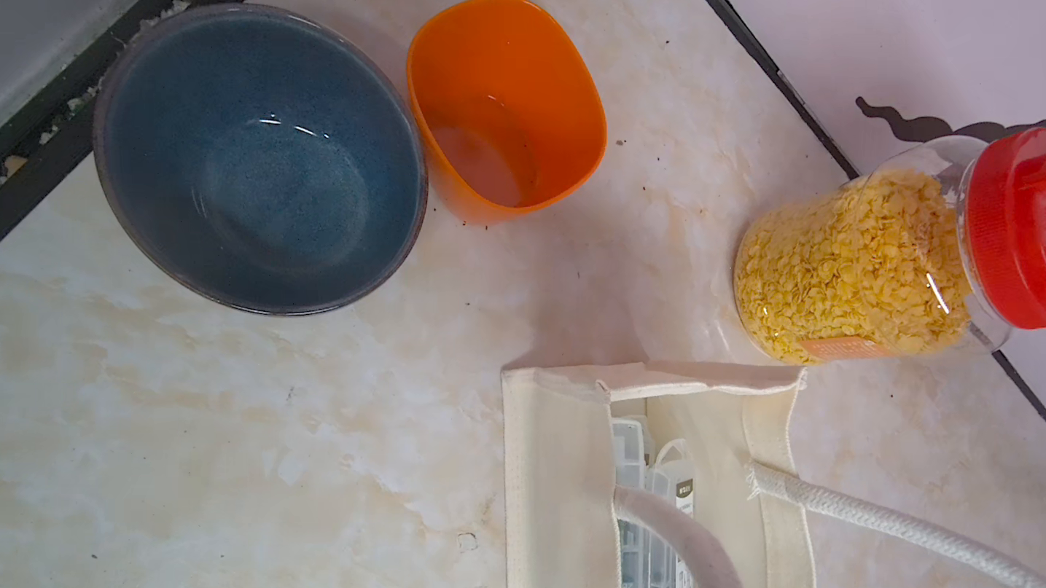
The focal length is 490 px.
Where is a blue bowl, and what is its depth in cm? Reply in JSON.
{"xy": [256, 135], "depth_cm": 28.3}
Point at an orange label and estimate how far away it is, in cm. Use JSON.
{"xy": [830, 348], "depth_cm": 38.8}
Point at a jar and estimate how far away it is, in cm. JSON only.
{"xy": [956, 248], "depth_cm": 29.3}
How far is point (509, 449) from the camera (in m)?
0.339
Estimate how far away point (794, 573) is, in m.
0.268
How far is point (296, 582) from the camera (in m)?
0.286
